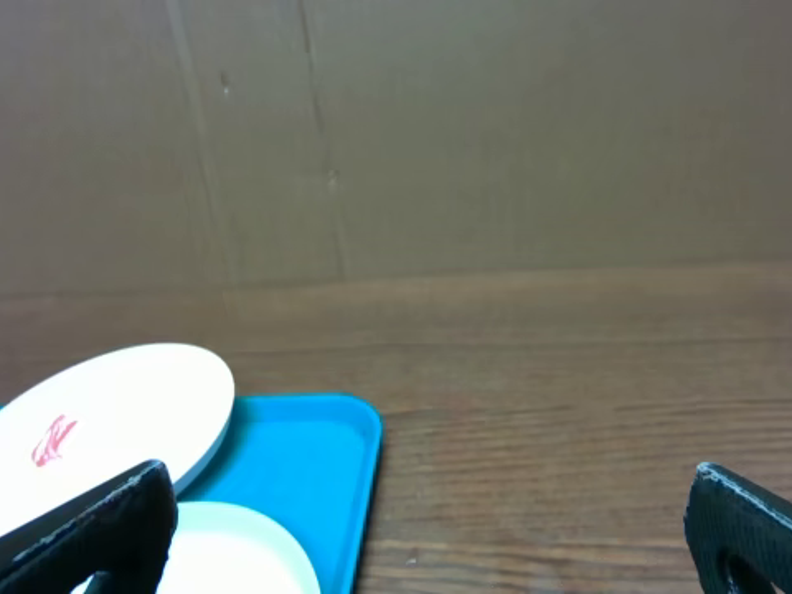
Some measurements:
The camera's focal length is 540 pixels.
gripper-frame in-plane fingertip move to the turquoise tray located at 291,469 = Left: 0.093 m / down: 0.185 m
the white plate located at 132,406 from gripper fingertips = 0.409 m
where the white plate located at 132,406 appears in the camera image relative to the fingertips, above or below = Above
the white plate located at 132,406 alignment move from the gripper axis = Left: 0.237 m / down: 0.186 m
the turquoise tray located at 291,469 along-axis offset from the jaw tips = 0.206 m
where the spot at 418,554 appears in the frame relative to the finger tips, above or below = Below
